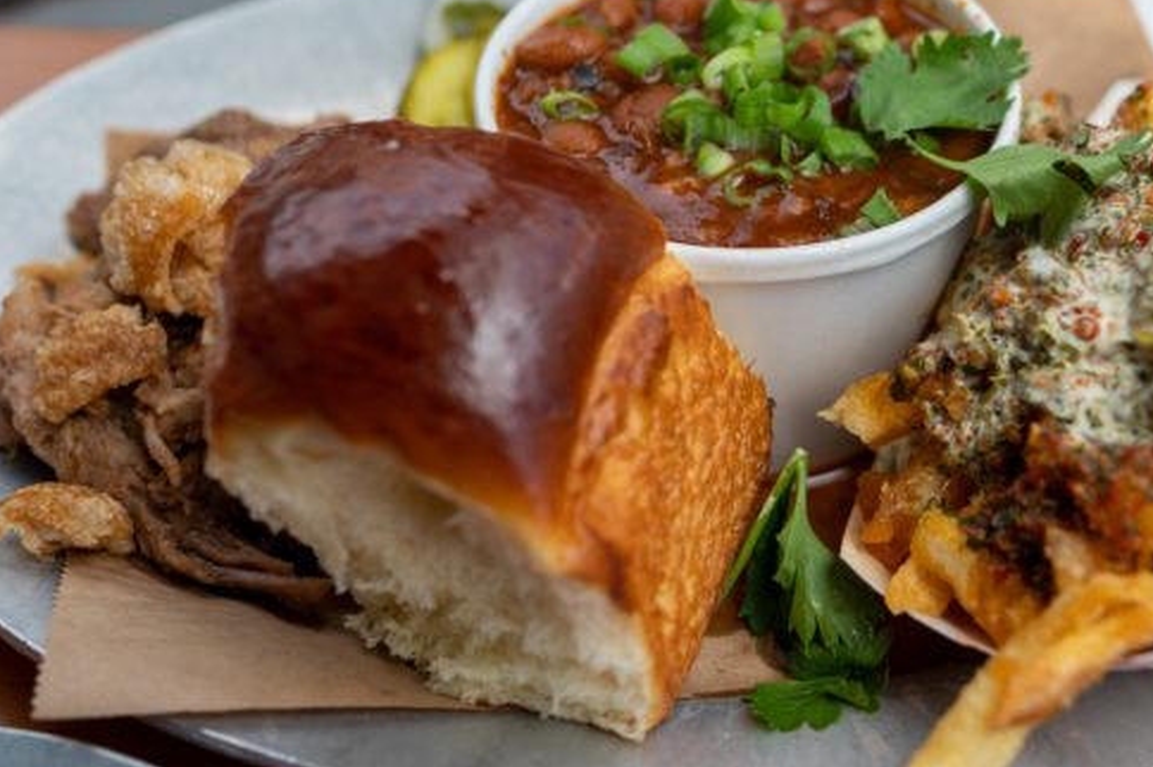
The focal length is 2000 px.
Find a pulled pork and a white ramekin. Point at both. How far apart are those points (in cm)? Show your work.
Pulled pork: pixel (144, 365), depth ≈ 35.2 cm
White ramekin: pixel (792, 282), depth ≈ 35.6 cm
Gap in the image plane ≈ 11.5 cm
Depth gap = 35.6 − 35.2 = 0.4 cm
Straight-line distance = √(gap in the image plane² + depth gap²) = √(11.5² + 0.4²) = 11.5 cm
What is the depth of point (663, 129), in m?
0.377
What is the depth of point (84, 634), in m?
0.314
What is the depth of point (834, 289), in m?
0.361
